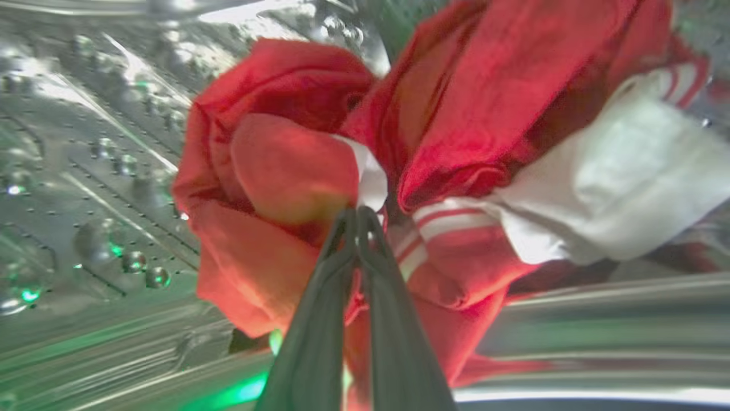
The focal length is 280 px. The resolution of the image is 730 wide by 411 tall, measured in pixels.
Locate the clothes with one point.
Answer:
(319,188)

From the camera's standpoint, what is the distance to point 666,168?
9.6cm

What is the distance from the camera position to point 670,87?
3.89 inches

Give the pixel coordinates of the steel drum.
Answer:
(85,170)

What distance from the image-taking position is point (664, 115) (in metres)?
0.10
